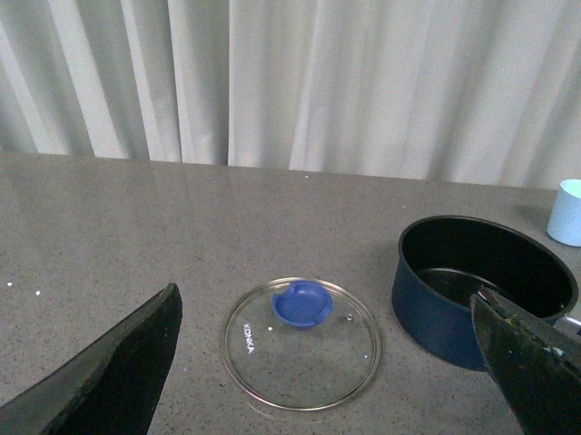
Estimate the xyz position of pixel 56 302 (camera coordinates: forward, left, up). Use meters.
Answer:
(0.429, 0.278, -0.095)

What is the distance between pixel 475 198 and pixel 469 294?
28.5cm

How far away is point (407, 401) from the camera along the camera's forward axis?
32.9 centimetres

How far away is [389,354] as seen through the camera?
37.3 cm

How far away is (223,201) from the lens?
0.646 m

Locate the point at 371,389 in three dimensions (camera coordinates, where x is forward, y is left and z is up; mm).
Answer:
(338, -77, -156)

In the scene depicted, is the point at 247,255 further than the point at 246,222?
No

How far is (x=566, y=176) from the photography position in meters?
0.697

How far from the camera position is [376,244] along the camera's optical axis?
1.765ft

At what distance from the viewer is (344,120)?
70.4cm

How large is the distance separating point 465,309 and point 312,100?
46.8cm

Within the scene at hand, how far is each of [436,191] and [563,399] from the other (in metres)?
0.661

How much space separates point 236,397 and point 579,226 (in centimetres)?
53.5

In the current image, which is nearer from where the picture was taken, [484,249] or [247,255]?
[484,249]

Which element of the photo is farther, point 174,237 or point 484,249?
point 174,237

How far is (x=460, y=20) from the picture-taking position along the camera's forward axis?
57.1 centimetres

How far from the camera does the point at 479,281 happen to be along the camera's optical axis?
462mm

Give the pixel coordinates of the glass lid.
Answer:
(301,343)
